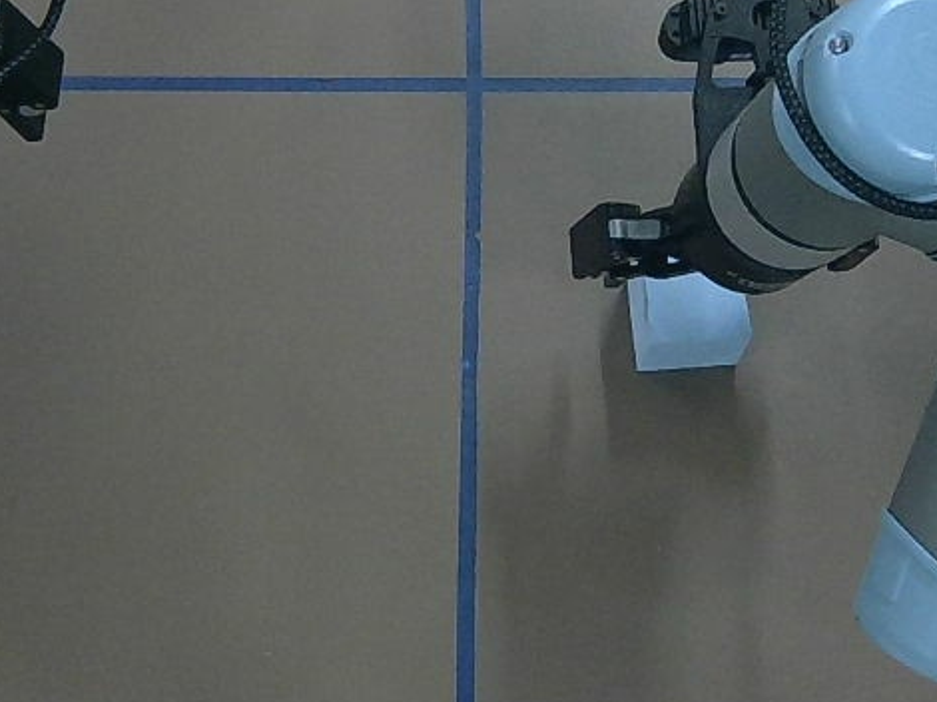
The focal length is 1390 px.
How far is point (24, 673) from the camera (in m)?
0.766
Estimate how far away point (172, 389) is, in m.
0.826
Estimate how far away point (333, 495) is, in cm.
80.3
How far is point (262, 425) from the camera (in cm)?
82.0
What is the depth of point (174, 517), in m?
0.800
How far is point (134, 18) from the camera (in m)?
0.911
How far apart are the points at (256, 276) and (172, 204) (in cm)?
7.2
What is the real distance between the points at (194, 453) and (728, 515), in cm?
31.2
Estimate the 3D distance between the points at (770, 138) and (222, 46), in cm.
48.1
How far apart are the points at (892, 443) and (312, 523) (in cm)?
34.2
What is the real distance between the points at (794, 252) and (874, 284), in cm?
29.8
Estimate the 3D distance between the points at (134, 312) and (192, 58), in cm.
17.2
